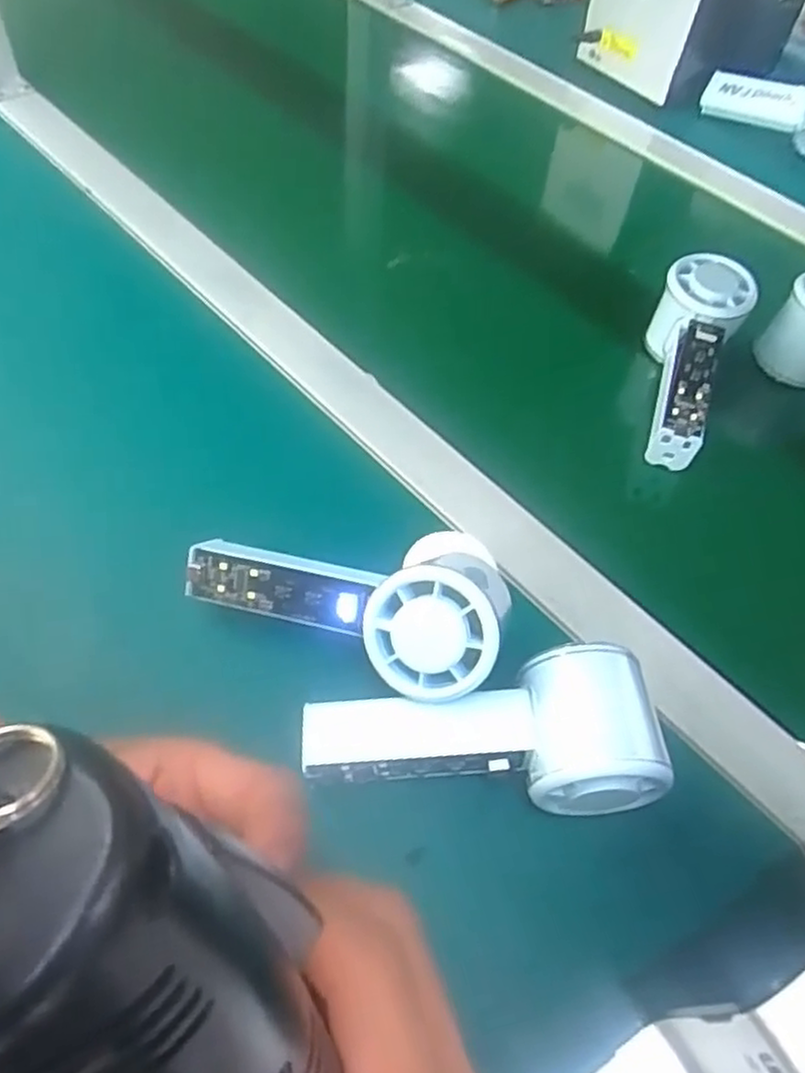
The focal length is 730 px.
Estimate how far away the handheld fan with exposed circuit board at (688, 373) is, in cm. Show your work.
Edges: (725, 256), (646, 463)
Real size ≈ 14.4 cm
Size in the image = √((725 - 646)² + (463 - 256)²) = 222 px
Depth = focal length × real size / size in the image = 730 × 14.4 / 222 = 47.4 cm
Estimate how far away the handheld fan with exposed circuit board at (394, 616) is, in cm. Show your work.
Edges: (187, 596), (505, 581)
Real size ≈ 14.9 cm
Size in the image = √((505 - 187)² + (596 - 581)²) = 318 px
Depth = focal length × real size / size in the image = 730 × 14.9 / 318 = 34.2 cm
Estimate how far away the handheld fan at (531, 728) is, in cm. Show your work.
Edges: (302, 772), (648, 694)
Real size ≈ 15.4 cm
Size in the image = √((648 - 302)² + (772 - 694)²) = 355 px
Depth = focal length × real size / size in the image = 730 × 15.4 / 355 = 31.7 cm
